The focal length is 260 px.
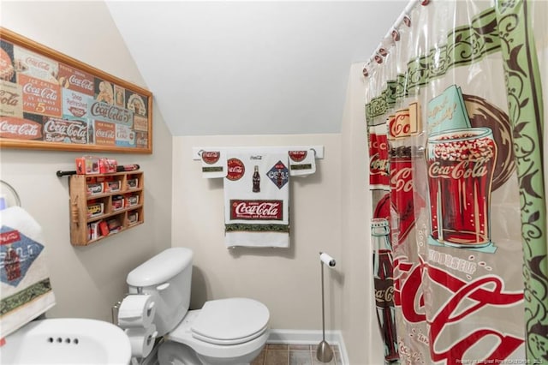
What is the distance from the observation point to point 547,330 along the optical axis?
442 mm

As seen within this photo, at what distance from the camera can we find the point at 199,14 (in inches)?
51.6

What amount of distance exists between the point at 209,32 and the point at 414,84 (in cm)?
109

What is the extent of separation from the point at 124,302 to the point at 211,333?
0.47m

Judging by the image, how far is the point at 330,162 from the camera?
1.88 m

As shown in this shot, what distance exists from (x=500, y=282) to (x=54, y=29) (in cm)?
170

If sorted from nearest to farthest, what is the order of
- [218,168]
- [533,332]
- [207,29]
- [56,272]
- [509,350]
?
[533,332] < [509,350] < [56,272] < [207,29] < [218,168]

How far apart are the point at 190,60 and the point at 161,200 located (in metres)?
0.96

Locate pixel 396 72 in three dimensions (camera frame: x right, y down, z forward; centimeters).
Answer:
(45, -41, 95)

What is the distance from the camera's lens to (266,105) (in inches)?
67.6

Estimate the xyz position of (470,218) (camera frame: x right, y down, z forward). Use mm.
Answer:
(459, 85, 602)

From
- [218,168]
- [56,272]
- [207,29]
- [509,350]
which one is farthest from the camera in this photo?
[218,168]

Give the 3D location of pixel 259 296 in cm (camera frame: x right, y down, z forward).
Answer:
(-11, 87, 195)

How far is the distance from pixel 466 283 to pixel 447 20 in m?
0.66

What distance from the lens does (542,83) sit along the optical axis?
0.47 m

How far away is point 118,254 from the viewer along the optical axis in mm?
1396

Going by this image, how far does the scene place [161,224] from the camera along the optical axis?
1841 millimetres

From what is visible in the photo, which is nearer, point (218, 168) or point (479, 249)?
point (479, 249)

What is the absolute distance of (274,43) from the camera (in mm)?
1405

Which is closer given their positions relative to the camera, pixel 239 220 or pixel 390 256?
pixel 390 256

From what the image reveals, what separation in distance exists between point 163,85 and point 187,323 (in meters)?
1.46

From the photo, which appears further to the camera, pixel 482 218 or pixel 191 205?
pixel 191 205

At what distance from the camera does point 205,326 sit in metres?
1.40
